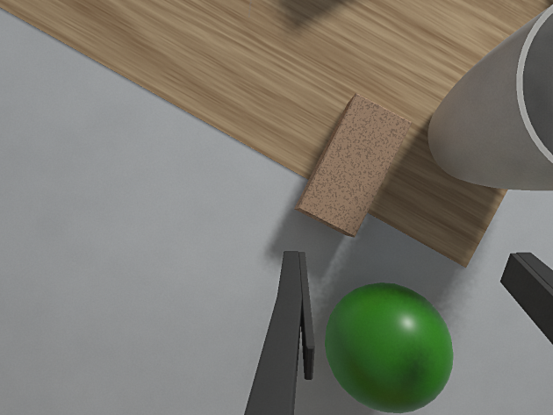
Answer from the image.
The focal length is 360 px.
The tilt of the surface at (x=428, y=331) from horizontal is 36 degrees.
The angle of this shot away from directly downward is 3 degrees.
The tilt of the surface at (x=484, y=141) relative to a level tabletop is 87 degrees.
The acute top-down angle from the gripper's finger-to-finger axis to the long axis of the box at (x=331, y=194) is 63 degrees.
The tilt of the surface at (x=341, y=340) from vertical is 26 degrees.
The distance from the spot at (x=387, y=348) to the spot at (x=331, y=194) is 2.9 in.
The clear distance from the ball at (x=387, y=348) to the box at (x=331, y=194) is 0.9 in.
